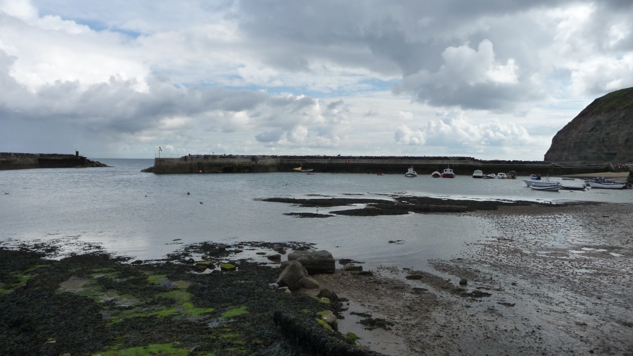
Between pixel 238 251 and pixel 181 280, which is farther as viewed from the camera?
pixel 238 251

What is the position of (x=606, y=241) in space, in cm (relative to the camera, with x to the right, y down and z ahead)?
(1372, 301, 1964)

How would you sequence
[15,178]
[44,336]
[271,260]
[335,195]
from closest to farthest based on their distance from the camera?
[44,336], [271,260], [335,195], [15,178]

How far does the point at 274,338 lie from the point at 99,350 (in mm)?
3411

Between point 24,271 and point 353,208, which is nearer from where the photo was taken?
point 24,271

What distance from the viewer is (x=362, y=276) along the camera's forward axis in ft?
47.2

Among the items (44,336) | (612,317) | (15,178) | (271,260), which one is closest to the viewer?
(44,336)

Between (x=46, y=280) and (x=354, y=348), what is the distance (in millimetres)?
10824

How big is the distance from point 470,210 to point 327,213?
11637mm

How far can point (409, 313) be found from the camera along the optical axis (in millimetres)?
10727

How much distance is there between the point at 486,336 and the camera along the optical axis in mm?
9398

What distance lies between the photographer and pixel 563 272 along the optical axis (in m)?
14.5

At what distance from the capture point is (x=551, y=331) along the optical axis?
9.62m

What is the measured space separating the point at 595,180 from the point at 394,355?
65274 mm

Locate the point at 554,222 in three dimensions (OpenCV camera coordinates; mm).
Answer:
(15274, 2827, 26703)

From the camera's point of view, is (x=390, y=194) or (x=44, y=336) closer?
(x=44, y=336)

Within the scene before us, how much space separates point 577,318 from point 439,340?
3951mm

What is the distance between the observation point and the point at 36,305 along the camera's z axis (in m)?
10.6

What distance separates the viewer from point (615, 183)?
193 ft

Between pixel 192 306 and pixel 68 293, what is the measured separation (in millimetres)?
3840

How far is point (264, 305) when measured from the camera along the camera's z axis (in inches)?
426

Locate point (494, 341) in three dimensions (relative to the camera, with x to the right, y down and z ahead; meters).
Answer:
(3.91, 3.59, 9.12)

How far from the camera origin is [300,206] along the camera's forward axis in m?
36.2
